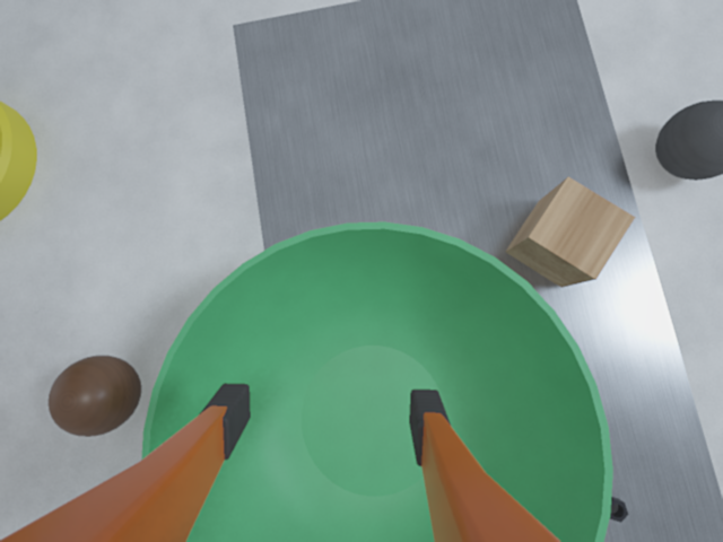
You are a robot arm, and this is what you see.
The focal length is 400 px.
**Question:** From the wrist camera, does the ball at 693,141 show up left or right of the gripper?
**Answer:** right

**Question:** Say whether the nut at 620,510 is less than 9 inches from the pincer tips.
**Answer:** yes

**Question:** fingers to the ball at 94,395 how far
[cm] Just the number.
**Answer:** 13.2

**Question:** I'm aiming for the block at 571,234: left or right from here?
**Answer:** right

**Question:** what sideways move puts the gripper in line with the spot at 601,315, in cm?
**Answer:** right 13.9

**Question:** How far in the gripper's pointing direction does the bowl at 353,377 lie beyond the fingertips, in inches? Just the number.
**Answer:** 3.4

